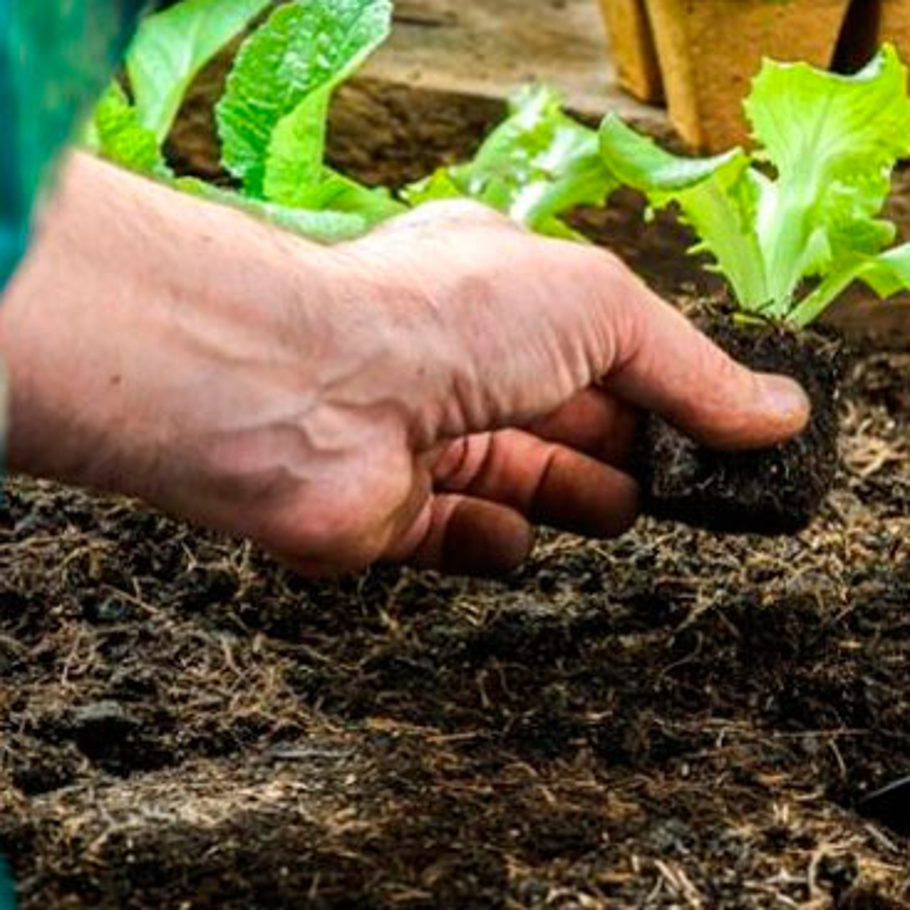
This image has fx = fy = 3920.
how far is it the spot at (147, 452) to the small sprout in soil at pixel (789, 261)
0.238m

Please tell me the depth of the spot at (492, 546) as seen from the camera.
0.994m

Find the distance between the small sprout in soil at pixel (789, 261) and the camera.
1.055m

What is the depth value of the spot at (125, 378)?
0.851m

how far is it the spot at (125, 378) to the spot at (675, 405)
0.168m

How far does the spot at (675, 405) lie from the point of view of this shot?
0.974m

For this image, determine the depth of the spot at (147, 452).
0.866m

